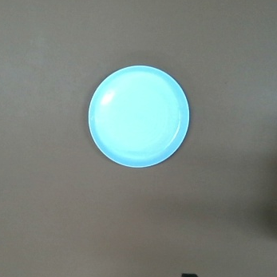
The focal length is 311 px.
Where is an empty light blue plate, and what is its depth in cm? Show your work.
Location: (138, 117)
Opposite edges: (87, 117), (189, 117)
Span in pixels = 189 − 87 = 102 px
Real span ≈ 18.7 cm
Distance = focal length × real span ÷ span in pixels = 311 × 18.7 ÷ 102 = 57.0 cm
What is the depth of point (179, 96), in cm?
56.3
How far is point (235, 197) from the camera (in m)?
0.602
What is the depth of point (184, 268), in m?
0.635
